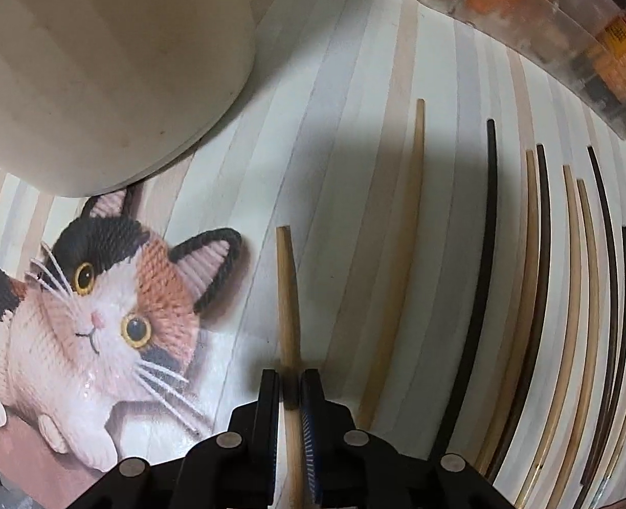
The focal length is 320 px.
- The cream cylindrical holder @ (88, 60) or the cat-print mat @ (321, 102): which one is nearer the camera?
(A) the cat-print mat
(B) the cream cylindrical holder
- B
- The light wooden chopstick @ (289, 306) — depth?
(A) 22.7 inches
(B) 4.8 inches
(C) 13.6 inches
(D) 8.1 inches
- B
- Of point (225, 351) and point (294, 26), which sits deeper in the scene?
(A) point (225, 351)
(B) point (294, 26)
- B
